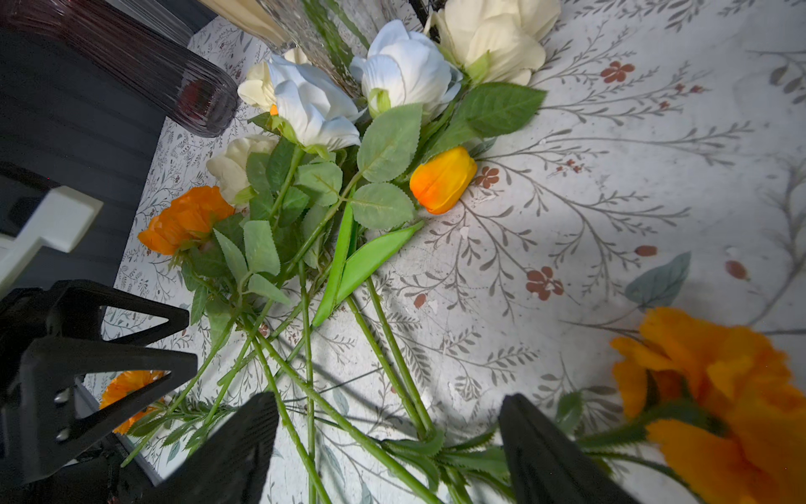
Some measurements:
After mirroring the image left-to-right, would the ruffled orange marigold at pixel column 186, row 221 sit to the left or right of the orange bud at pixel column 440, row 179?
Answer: Right
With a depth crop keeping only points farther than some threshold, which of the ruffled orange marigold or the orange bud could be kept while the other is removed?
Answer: The ruffled orange marigold
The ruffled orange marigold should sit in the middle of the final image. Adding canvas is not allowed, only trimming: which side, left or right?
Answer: Right
